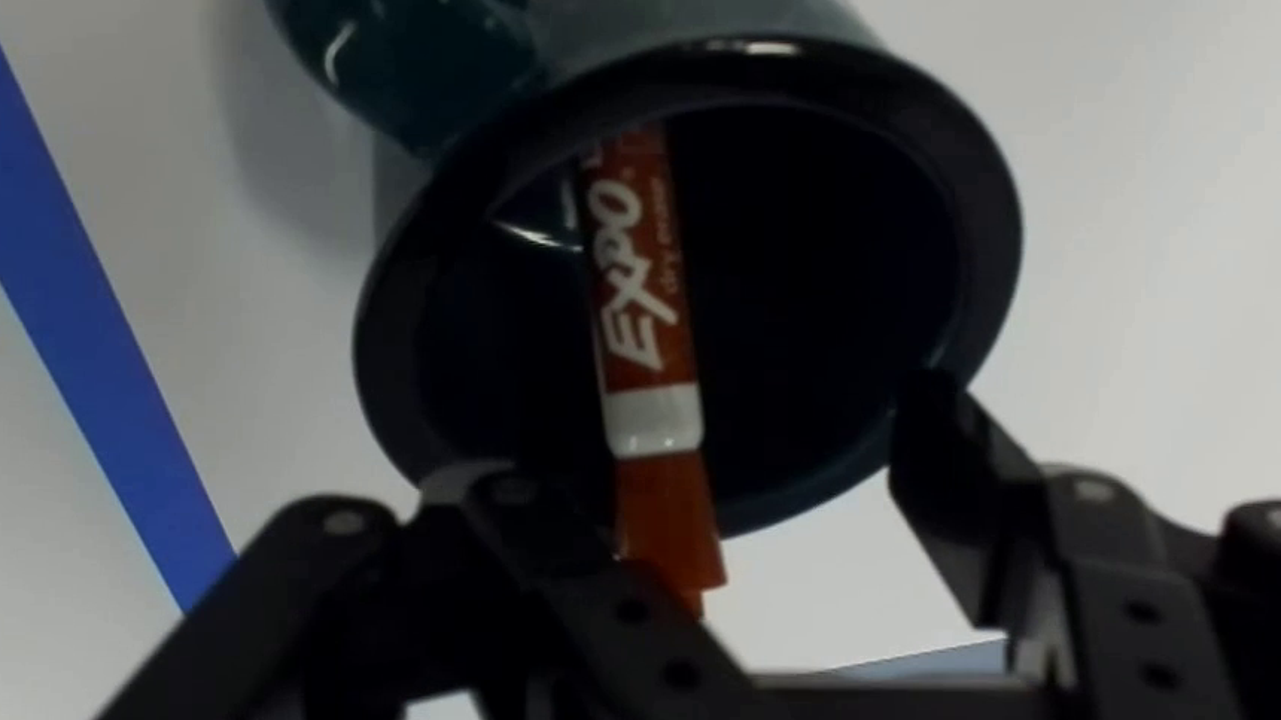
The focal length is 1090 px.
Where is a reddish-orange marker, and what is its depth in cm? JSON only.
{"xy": [641, 319], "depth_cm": 18.1}
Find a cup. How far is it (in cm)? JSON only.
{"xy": [542, 6], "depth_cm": 15.6}
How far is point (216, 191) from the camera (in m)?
0.250
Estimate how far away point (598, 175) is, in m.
0.185
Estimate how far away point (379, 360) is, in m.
0.162
